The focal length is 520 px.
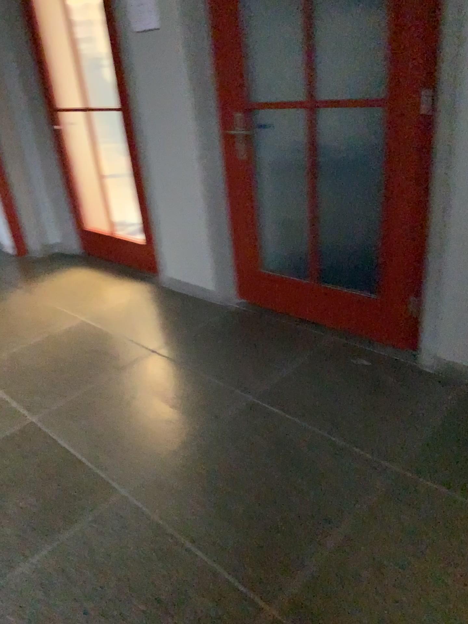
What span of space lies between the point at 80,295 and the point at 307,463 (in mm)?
2162

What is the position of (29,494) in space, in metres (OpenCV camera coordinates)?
(-0.74, 0.69, 1.88)

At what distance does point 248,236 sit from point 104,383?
1102 mm

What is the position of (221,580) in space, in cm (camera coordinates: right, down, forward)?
(-3, 79, 150)

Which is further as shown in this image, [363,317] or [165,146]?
[165,146]

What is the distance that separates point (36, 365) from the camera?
107 inches

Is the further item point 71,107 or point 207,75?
point 71,107

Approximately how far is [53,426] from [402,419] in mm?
1447

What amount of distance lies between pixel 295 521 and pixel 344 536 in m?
0.16

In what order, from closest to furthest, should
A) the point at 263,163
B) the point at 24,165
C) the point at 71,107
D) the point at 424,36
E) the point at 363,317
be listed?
1. the point at 424,36
2. the point at 363,317
3. the point at 263,163
4. the point at 71,107
5. the point at 24,165

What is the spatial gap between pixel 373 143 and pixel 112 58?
1.75 meters

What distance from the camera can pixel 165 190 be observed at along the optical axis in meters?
3.16

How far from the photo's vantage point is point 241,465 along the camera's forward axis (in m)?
1.91

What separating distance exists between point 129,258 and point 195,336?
1.21m

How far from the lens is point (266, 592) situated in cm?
145

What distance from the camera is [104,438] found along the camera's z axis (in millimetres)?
2117

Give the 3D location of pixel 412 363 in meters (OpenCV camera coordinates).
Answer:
(0.82, 0.27, 2.38)

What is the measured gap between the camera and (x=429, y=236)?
7.15 ft

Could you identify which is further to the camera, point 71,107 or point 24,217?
point 24,217

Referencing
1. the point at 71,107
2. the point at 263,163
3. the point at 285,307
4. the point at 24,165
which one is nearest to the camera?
the point at 285,307

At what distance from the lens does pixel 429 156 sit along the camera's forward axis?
6.84ft

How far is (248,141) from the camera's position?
8.75ft

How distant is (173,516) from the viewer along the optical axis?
1.72 meters
